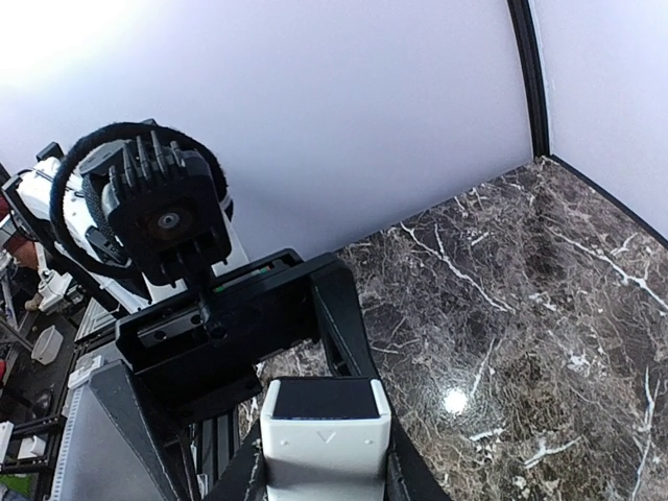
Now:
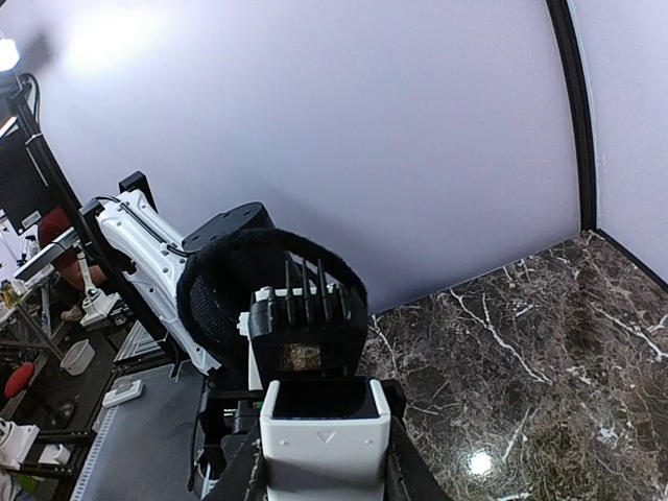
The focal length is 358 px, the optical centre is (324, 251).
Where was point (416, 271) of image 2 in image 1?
[364, 208]
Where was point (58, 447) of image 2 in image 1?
[33, 439]
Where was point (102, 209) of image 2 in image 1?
[21, 180]
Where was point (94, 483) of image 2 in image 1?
[71, 470]
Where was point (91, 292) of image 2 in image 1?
[45, 274]
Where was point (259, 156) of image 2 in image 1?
[187, 104]
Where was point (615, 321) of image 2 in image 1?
[576, 245]
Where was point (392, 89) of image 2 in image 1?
[322, 21]
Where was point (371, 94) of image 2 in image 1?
[299, 28]
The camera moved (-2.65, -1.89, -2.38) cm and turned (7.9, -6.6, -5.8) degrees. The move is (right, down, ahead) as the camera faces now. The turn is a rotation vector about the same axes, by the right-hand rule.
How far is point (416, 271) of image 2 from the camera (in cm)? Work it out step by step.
Match in image 1: (364, 208)
Lens distortion: small
Without the rotation = (364, 208) rotated by (-7.9, 6.6, 5.8) degrees = (408, 264)
Parallax in x = 408 - 416 = -8 px, too small to triangulate
Depth by eye: about 69.7 cm
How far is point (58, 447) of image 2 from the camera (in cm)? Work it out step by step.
Match in image 1: (33, 439)
Lens distortion: too large to triangulate
Depth by eye: about 62.0 cm
